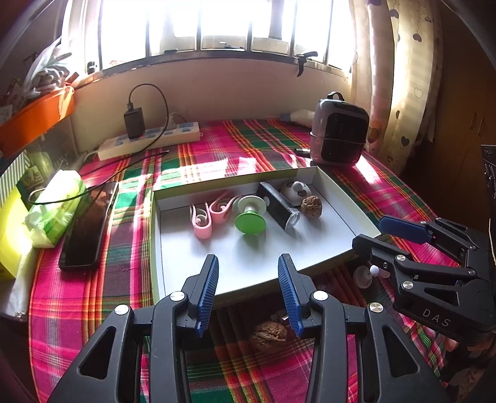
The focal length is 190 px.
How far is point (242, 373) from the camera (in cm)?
11.4
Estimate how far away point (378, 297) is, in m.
0.163
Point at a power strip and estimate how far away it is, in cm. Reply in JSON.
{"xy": [119, 146], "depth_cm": 34.3}
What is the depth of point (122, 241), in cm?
19.8
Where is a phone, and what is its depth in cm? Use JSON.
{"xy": [88, 232], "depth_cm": 19.0}
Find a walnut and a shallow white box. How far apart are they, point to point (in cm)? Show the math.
Walnut: at (310, 205), depth ≈ 22.7 cm
Shallow white box: at (317, 244), depth ≈ 21.5 cm
Gap in the image plane ≈ 4.7 cm
Depth gap = 22.7 - 21.5 = 1.2 cm
Straight-line distance = √(gap in the image plane² + depth gap²) = √(4.7² + 1.2²) = 4.9 cm
